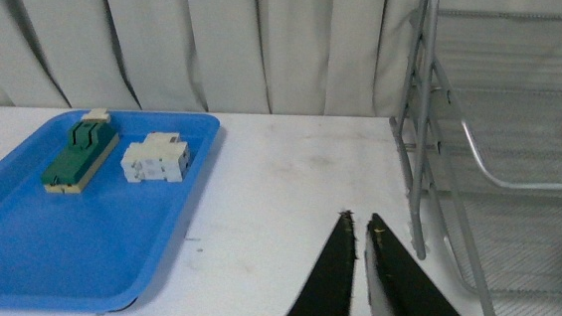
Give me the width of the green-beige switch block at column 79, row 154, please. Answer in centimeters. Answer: Around 5.5 centimeters
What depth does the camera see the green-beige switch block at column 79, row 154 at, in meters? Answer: Around 0.530 meters
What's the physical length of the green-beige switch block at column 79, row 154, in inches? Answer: Around 5.0 inches
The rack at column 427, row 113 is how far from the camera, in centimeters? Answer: Around 43.5 centimeters
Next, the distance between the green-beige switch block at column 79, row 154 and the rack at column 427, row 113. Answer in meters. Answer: Around 0.454 meters
